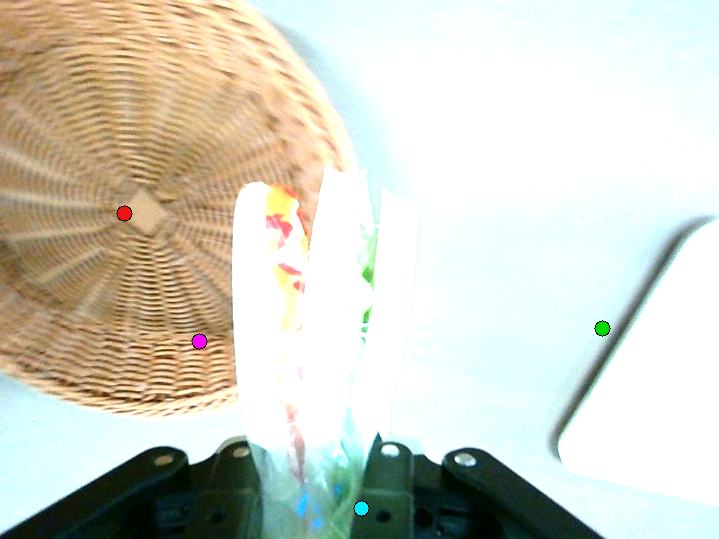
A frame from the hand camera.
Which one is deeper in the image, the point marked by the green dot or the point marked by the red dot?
the point marked by the green dot
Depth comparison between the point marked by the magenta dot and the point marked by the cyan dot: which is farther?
the point marked by the magenta dot
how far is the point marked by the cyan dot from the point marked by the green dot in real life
35.4 centimetres
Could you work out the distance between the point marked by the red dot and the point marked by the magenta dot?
11.0 centimetres
